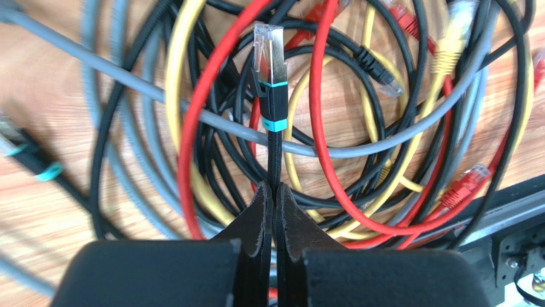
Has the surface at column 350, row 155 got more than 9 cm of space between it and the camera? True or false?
true
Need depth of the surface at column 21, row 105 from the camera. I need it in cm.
15.1
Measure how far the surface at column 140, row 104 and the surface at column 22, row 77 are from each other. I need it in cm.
5.9
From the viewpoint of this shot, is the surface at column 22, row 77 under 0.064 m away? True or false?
false
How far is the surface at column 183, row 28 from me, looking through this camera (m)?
0.122
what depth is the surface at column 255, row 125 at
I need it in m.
0.171
